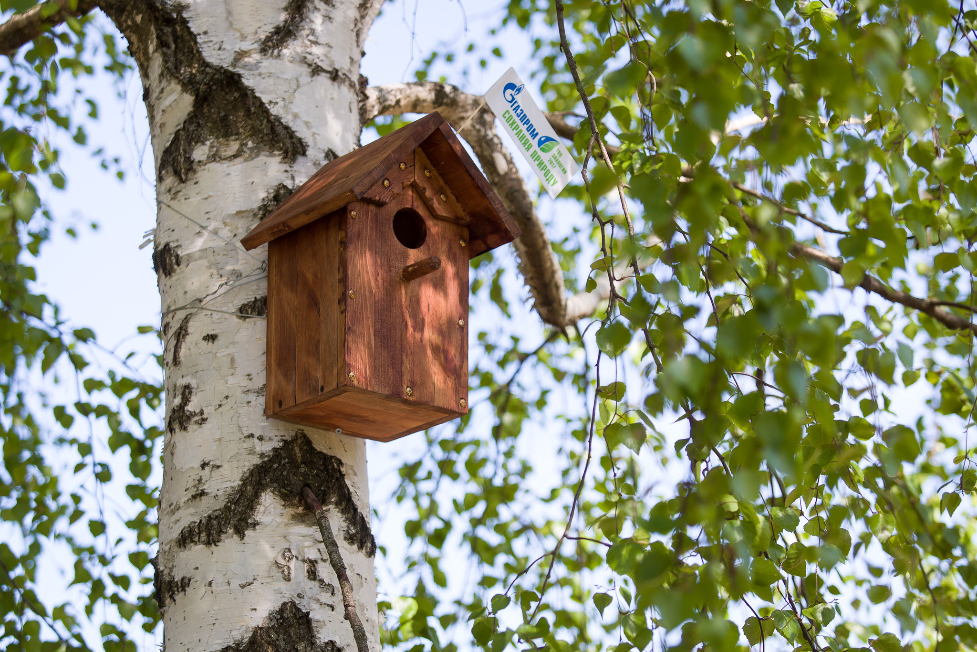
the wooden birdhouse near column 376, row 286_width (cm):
20
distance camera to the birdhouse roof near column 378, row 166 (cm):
109
